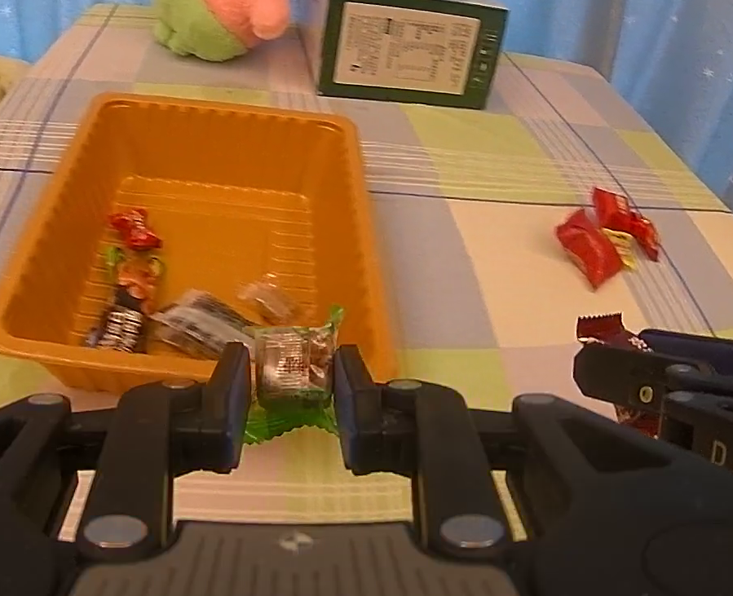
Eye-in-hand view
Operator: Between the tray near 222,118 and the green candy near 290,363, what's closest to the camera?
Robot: green candy
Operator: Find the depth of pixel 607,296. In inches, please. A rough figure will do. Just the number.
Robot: 19
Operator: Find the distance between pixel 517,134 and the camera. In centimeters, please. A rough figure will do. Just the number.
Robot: 67
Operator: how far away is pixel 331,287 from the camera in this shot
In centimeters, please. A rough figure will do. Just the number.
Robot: 41
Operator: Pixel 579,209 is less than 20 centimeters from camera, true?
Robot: No
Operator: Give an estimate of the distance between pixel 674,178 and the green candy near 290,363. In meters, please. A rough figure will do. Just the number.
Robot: 0.68
